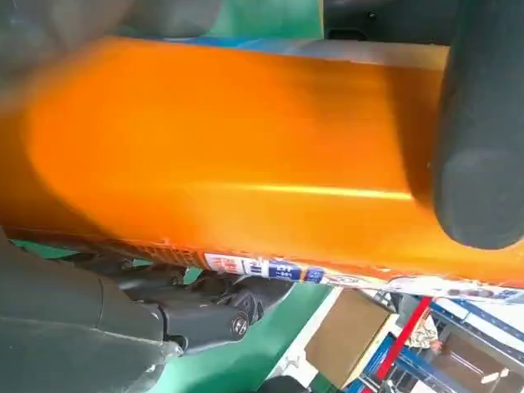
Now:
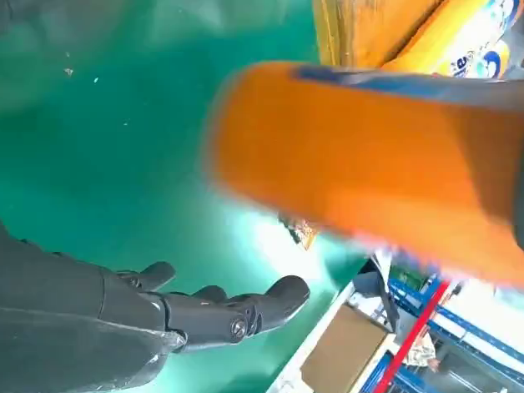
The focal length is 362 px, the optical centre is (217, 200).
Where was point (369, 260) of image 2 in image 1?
hidden
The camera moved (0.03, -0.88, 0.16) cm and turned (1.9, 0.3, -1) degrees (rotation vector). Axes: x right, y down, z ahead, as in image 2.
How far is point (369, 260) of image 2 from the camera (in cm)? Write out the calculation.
Match in image 1: hidden, so can't triangulate
Depth by eye ≈ 88.4 cm
